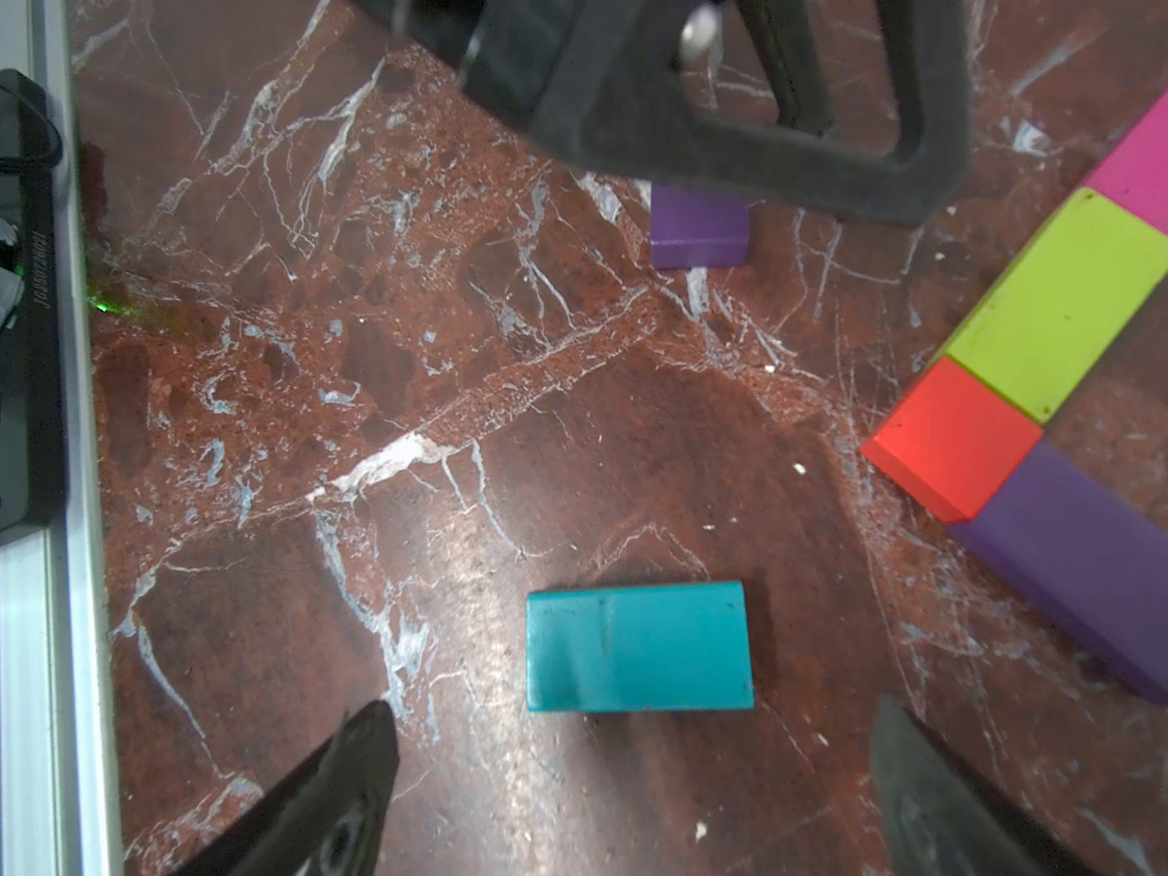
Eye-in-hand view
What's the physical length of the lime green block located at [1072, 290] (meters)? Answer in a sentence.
That's around 0.059 m.
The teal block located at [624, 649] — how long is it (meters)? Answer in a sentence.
I make the teal block located at [624, 649] about 0.060 m.
